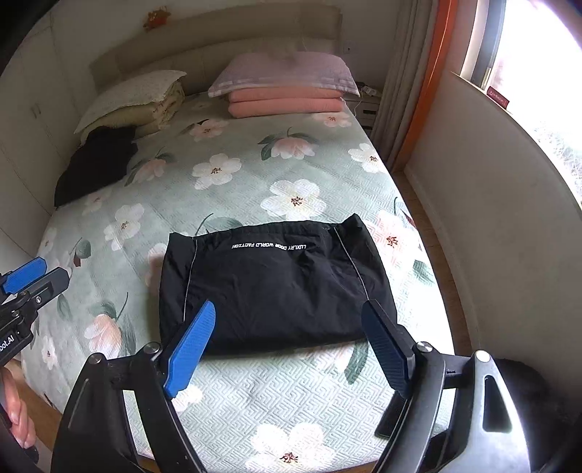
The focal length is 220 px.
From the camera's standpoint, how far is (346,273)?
47.8 centimetres

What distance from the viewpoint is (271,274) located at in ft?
1.488

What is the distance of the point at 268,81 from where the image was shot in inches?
34.57

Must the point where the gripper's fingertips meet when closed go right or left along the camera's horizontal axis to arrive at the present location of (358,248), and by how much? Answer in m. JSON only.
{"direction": "right", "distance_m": 0.159}

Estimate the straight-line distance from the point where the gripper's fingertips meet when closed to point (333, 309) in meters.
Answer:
0.321

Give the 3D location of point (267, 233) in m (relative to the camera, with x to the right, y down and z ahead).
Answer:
(-0.055, -0.019, 0.524)

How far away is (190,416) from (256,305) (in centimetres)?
32.7

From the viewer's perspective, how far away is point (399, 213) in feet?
2.239

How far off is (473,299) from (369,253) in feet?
3.502

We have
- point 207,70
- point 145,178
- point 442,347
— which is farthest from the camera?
point 207,70

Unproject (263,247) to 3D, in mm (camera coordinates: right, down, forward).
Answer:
(-62, 13, 494)

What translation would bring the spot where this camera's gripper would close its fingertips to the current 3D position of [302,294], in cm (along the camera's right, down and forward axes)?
(2.2, 6.8, 30.8)

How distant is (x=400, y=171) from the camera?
164.7 centimetres

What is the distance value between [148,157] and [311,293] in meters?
0.952

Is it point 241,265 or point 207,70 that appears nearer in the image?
point 241,265

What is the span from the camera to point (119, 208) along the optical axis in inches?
27.17

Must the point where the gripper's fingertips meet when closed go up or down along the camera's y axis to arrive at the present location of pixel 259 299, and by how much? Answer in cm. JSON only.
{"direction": "down", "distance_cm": 7.6}

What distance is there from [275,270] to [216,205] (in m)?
0.364

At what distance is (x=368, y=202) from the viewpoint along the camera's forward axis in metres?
0.702

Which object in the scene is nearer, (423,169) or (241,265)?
(241,265)

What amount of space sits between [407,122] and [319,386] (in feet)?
5.219

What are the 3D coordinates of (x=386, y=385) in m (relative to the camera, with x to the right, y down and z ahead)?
(0.223, 0.336, 0.406)

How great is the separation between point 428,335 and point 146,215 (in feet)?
3.165

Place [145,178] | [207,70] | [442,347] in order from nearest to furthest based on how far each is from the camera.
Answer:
[442,347] → [145,178] → [207,70]

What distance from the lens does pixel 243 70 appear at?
0.859m

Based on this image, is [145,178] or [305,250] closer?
[305,250]

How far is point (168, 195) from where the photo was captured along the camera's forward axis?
0.721 meters
